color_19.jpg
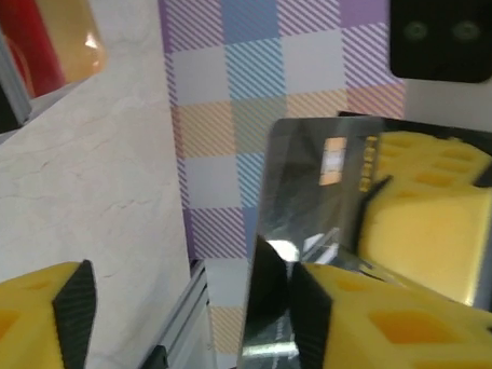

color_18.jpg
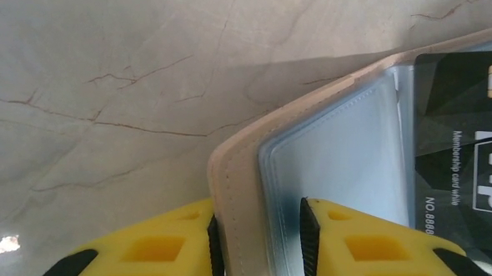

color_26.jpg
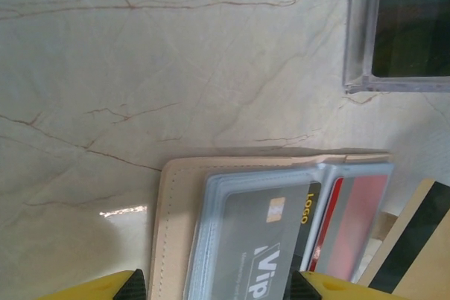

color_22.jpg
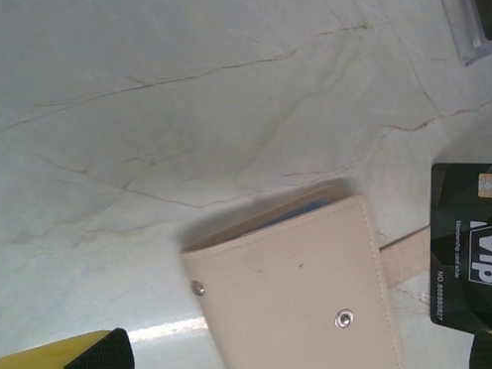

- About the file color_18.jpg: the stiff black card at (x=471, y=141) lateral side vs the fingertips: right
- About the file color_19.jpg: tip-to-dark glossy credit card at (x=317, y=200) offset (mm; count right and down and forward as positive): (31, -10, 18)
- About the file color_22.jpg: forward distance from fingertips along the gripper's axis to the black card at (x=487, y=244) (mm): 85
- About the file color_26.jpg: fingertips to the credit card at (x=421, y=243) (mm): 138
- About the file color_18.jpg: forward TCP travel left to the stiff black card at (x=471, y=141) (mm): 23
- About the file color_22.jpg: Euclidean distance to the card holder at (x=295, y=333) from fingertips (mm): 77
